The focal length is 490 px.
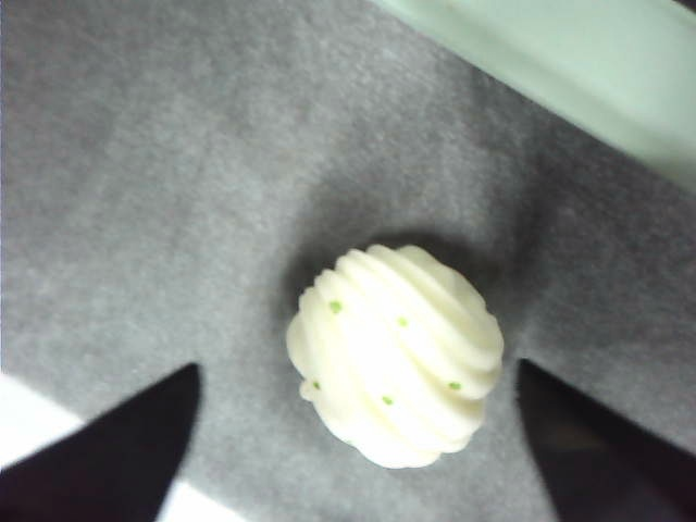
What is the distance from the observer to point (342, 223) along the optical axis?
140mm

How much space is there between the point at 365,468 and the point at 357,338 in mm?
55

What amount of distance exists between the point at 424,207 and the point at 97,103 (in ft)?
0.32

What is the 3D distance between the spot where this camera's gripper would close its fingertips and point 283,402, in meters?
0.04

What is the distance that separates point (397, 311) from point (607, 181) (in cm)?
6.7

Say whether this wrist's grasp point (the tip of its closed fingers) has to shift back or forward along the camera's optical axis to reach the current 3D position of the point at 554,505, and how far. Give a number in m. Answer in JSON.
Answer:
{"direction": "back", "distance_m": 0.019}

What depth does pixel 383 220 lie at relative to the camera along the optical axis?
139 millimetres

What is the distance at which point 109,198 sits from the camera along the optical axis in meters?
0.14

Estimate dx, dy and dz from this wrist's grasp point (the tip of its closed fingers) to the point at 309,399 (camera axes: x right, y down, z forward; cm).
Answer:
(-1.4, 0.9, 1.2)

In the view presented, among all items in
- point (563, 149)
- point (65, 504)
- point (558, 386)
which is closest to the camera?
point (65, 504)

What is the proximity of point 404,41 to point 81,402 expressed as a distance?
0.480 feet

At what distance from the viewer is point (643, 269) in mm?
133

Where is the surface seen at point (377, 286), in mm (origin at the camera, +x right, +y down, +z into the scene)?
(5, 7, 119)

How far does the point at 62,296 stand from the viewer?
152 millimetres

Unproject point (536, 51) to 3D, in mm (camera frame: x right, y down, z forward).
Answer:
(29, -34, 80)

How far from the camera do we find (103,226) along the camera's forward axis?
147 millimetres

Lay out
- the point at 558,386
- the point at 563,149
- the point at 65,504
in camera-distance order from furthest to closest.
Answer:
the point at 563,149 → the point at 558,386 → the point at 65,504

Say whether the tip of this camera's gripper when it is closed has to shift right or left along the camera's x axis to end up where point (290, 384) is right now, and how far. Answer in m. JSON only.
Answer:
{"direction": "left", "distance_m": 0.021}

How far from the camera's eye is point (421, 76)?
5.18 inches

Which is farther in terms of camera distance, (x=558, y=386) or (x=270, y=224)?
(x=270, y=224)

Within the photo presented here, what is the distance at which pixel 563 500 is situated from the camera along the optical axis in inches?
3.92

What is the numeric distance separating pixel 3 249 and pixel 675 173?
178mm

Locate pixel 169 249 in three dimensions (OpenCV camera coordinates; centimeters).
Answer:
(-5.6, -0.3, 14.6)

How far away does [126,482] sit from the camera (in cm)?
9.1

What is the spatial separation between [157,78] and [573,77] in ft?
0.36

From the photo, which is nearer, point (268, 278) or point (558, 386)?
point (558, 386)

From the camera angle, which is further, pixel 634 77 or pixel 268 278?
pixel 268 278
